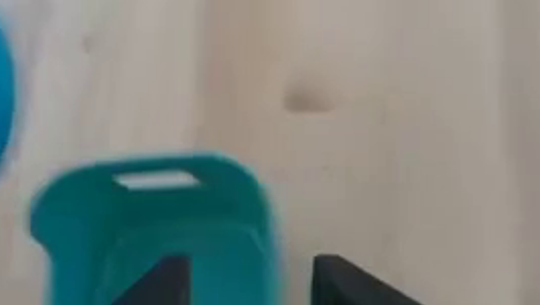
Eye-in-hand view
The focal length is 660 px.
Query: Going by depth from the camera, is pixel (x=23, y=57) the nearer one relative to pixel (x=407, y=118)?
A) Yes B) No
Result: B) No
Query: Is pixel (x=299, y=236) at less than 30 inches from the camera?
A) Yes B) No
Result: A) Yes
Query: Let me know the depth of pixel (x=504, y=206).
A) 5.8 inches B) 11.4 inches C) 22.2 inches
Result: B) 11.4 inches
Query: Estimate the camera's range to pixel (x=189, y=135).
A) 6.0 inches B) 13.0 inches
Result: B) 13.0 inches
